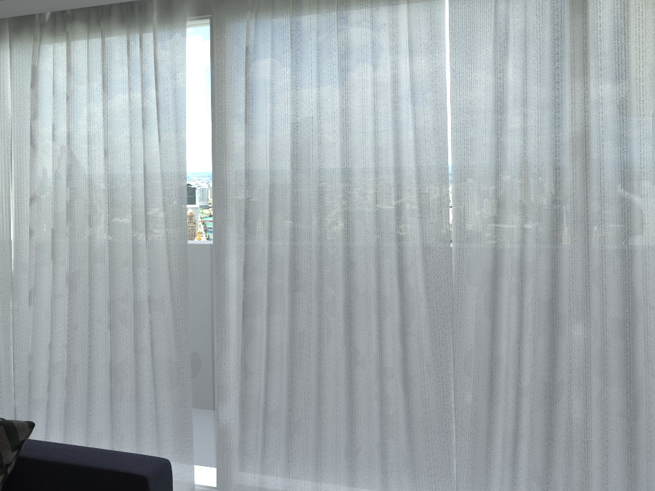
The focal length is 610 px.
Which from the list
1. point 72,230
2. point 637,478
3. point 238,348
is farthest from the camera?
point 72,230

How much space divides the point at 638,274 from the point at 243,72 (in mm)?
1921

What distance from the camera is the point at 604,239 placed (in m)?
2.47

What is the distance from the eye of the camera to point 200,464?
3246 millimetres

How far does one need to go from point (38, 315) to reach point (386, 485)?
202cm

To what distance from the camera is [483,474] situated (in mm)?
2630

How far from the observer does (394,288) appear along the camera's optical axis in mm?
2726

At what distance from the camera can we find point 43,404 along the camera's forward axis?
135 inches

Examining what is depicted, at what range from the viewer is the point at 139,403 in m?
3.19

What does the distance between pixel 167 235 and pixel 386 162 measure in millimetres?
1173

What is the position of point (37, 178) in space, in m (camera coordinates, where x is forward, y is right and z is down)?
(3.25, -1.56, -0.36)

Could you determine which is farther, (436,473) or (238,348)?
(238,348)

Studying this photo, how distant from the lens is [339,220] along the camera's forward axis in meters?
2.79

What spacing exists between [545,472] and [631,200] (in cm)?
114

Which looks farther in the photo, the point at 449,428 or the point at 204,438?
the point at 204,438

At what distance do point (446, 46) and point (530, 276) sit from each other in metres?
1.10

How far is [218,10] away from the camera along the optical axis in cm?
285

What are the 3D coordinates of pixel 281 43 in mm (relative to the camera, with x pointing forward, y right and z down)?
(2796, -214, -944)

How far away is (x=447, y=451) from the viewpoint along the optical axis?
2690 millimetres

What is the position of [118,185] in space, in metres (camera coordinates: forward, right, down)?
(3.15, -1.08, -0.31)

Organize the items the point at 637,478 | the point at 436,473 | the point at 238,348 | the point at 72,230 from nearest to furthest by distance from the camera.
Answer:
1. the point at 637,478
2. the point at 436,473
3. the point at 238,348
4. the point at 72,230

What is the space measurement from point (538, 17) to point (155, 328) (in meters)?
2.30

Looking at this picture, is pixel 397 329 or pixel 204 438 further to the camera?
pixel 204 438
